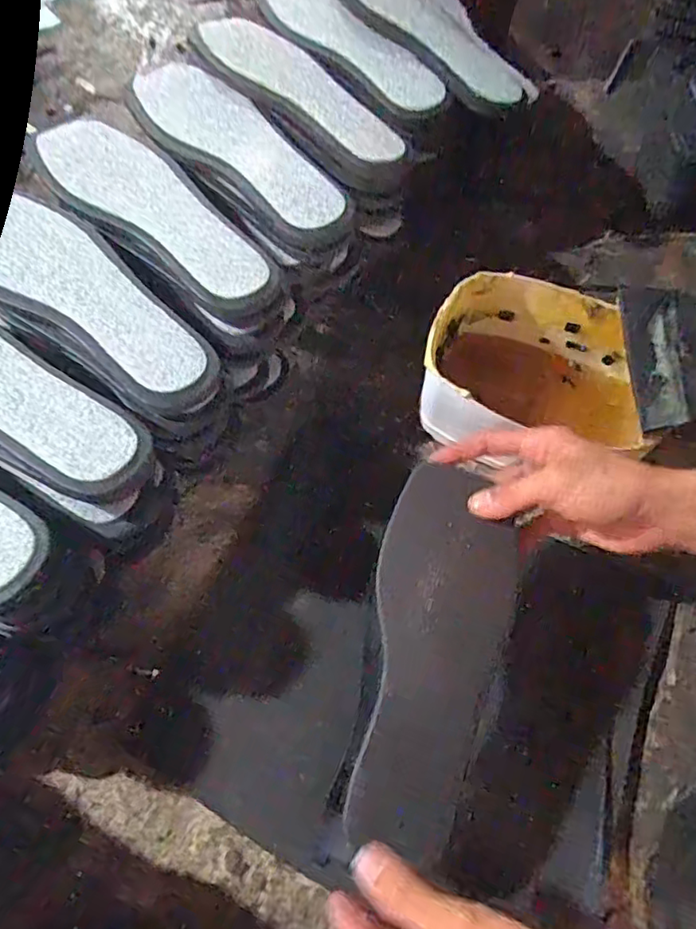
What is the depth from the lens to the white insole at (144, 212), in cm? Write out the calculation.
Opposite edges: (49, 129), (276, 301)
Physical size across the line of sight ≈ 22.7 cm
Size in pixels = √((276 − 49)² + (301 − 129)²) = 285 px
Focal length ≈ 590 px
Distance = focal length × physical size ÷ size in pixels = 590 × 22.7 ÷ 285 = 47.0 cm
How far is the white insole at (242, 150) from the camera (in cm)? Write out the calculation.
Opposite edges: (137, 74), (346, 227)
Physical size across the line of sight ≈ 22.4 cm
Size in pixels = √((346 − 137)² + (227 − 74)²) = 259 px
Distance = focal length × physical size ÷ size in pixels = 590 × 22.4 ÷ 259 = 51.0 cm
